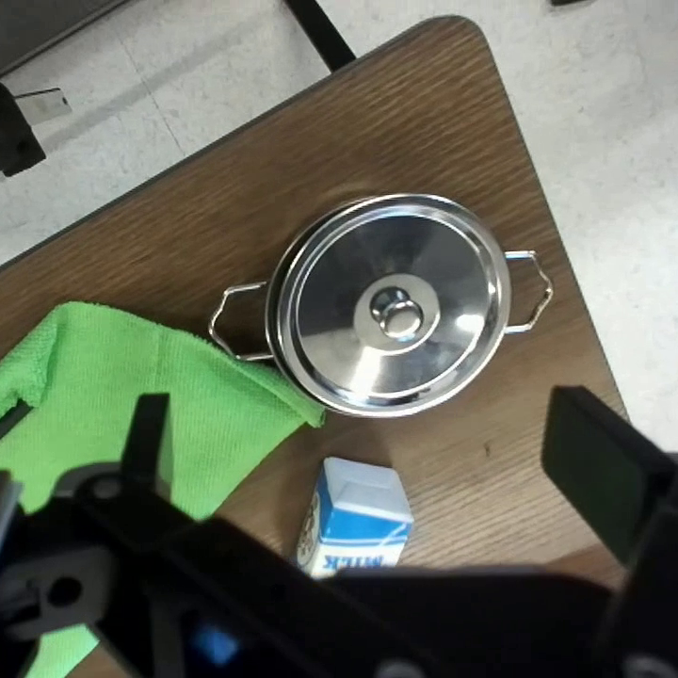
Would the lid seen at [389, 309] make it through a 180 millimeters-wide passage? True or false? true
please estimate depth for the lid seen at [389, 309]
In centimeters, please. The distance between the lens and the lid seen at [389, 309] is 28.9 centimeters.
